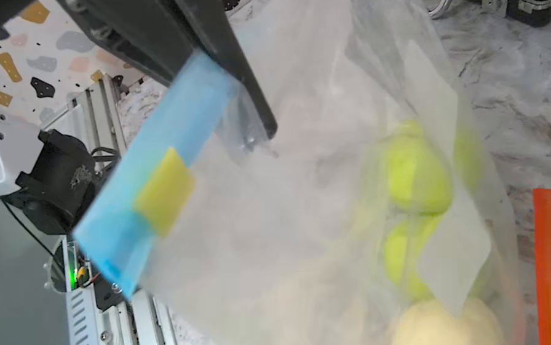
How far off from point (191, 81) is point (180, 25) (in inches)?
0.83

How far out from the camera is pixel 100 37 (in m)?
0.13

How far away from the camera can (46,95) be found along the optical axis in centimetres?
70.2

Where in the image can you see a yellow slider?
(165,193)

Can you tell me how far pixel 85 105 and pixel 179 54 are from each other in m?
0.66

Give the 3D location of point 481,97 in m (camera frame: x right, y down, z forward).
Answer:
(0.199, -0.066, 0.418)

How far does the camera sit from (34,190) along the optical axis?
0.39m

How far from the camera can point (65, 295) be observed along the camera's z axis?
49.3 centimetres

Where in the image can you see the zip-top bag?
(308, 208)

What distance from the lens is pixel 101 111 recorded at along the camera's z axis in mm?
669

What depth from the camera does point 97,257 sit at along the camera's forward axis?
0.227ft

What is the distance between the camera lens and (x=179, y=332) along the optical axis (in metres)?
0.41

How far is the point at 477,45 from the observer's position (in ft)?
1.48

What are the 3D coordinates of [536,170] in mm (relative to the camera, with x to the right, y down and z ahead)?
(219, 0, 363)

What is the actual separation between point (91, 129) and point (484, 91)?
21.69 inches
